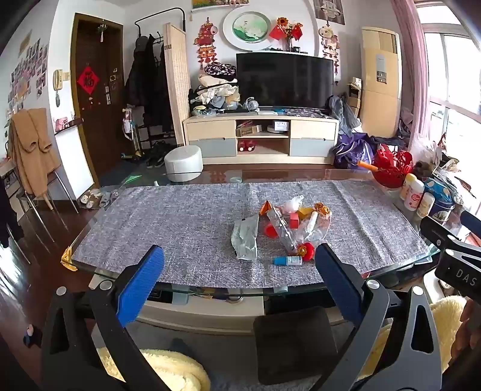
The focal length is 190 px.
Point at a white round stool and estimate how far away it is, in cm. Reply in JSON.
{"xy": [184, 166], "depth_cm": 135.6}
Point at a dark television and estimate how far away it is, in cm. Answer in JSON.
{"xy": [278, 79], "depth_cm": 168.6}
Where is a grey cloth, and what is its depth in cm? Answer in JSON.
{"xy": [189, 220], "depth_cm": 48.8}
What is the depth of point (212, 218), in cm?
49.2
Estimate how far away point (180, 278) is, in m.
0.331
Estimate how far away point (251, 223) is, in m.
0.439
